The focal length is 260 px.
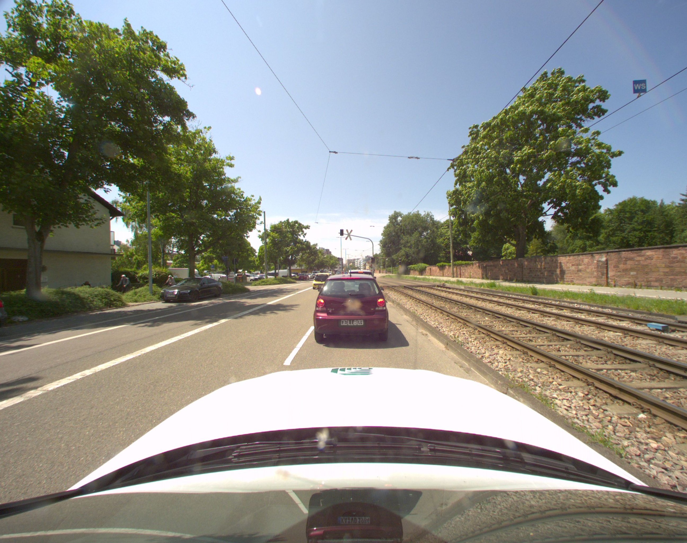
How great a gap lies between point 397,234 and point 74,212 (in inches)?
2588

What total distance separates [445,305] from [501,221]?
13.9 m

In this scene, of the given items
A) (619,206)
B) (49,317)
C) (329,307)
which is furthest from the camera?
(619,206)

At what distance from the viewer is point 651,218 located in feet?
173

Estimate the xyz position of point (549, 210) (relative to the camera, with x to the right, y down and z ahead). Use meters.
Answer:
(17.47, -5.09, 22.28)

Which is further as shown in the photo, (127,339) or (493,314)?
(493,314)

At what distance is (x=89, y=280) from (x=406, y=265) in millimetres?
67263

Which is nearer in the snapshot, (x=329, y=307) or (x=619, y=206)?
(x=329, y=307)

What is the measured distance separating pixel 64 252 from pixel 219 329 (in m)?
17.7

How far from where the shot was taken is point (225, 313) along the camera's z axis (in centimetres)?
971

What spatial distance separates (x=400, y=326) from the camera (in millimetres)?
7149

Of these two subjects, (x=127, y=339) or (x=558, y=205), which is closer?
(x=127, y=339)

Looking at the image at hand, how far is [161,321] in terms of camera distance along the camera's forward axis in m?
8.66

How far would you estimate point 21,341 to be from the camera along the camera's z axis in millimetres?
6661

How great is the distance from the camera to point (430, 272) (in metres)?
48.7

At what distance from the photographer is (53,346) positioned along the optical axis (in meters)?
5.82

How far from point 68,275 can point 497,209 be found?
31.1m

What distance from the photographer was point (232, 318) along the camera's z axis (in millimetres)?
8484

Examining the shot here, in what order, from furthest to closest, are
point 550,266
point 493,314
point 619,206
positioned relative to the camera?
point 619,206
point 550,266
point 493,314

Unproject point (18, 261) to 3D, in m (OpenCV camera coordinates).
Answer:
(-19.55, -0.51, 15.22)

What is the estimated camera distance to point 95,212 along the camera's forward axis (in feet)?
39.9

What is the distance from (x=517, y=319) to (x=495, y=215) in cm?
1594

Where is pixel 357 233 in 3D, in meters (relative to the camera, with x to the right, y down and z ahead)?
(1.05, -4.23, 30.06)
